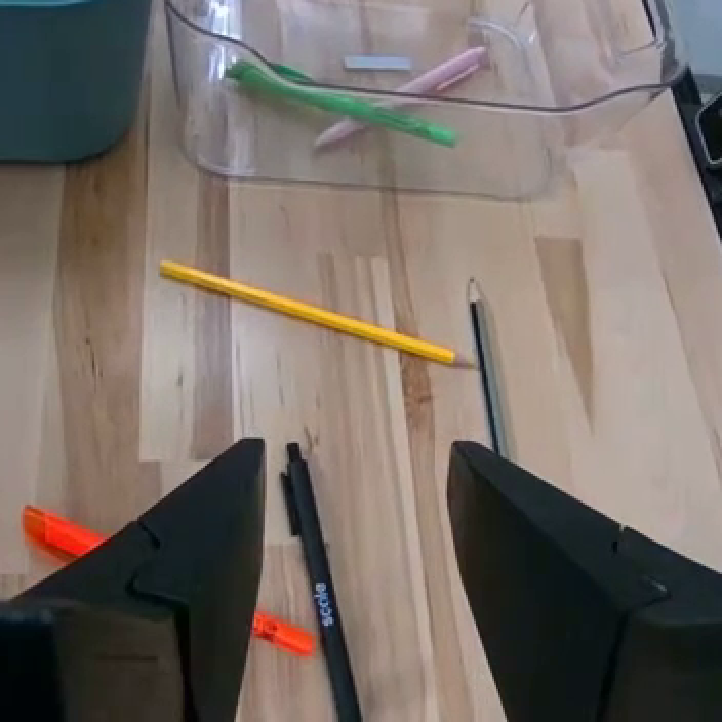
Distance of the red-orange pen at <50, 528> from the gripper fingertips in cm? Just the number.
22.0
How far left or right of the fingertips is the yellow pencil at <177, 271> in cm?
left 7.8
For the black pen at <300, 503>, give the up-or-down offset from the gripper's boresight in the wrist image. I need it in cm.
down 11.4
so is the black pen at <300, 503> left of the tool tip or what
yes
What forward advance puts the fingertips level with the black pen at <300, 503> in cm? Just the number.
17.2
